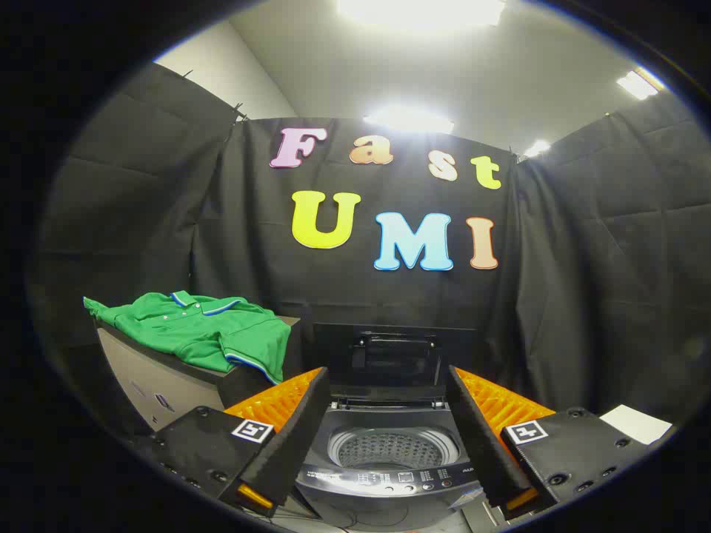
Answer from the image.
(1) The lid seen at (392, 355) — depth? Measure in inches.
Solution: 18.8 inches.
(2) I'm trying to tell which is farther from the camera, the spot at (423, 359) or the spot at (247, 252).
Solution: The spot at (247, 252).
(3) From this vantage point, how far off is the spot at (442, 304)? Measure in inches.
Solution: 41.1 inches.
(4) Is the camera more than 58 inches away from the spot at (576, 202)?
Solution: No.
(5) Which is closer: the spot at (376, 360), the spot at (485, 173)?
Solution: The spot at (376, 360).
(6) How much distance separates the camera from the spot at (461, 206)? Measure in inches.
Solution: 43.7 inches.
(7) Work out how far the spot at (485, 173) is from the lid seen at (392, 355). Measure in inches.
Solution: 50.0 inches.
